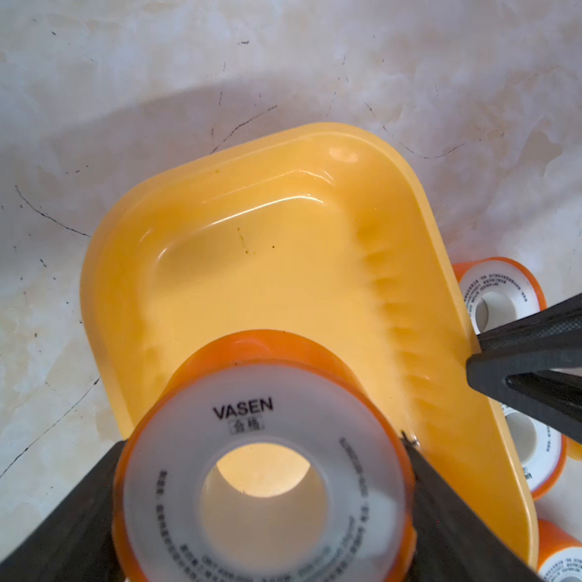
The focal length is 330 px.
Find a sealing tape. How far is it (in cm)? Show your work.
Pixel: (181, 523)
Edge pixels: (121, 456), (407, 456)
Apparent size = 407 - 121 = 286 px
Real size ≈ 5.8 cm
Distance from the camera = focal length * real size / apparent size = 330 * 5.8 / 286 = 6.7 cm
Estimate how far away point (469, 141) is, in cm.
23.4
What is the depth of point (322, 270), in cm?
21.0
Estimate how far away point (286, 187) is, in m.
0.20
